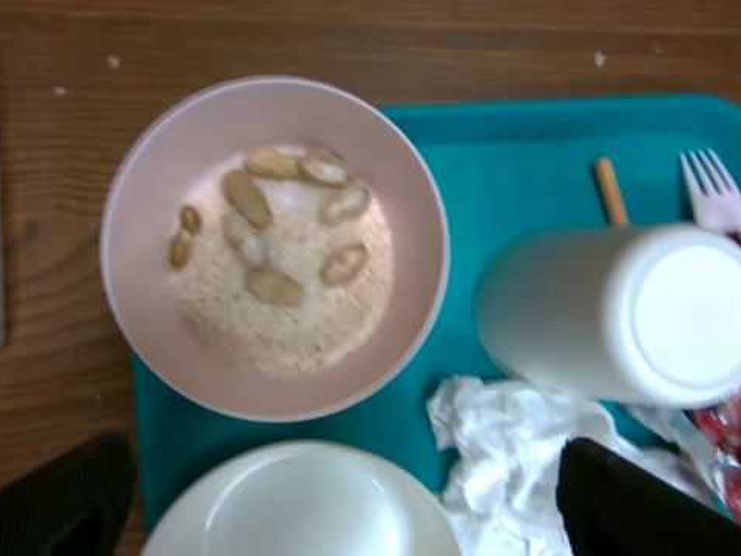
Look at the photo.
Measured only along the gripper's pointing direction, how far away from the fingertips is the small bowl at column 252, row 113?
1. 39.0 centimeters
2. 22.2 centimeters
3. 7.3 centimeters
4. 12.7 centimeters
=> 4
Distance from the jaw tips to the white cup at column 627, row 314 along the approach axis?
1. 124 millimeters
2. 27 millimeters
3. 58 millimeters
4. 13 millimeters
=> 3
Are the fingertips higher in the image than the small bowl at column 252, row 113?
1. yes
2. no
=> 2
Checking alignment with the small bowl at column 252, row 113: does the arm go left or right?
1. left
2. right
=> 1
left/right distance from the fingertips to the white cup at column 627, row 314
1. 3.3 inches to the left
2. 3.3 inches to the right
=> 2
